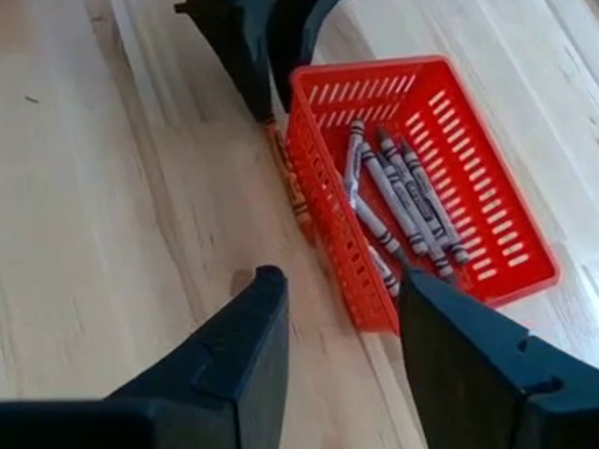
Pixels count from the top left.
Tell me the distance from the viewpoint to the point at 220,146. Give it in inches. The camera is 12.4 inches from the point at 220,146.
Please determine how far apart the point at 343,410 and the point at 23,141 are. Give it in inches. It comes to 8.6 inches.
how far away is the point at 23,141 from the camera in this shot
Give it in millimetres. Maybe 276 millimetres.
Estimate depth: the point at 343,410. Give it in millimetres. Looks like 279 millimetres.
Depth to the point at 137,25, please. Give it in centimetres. About 32.7 centimetres from the camera.
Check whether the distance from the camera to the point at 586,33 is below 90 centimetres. yep
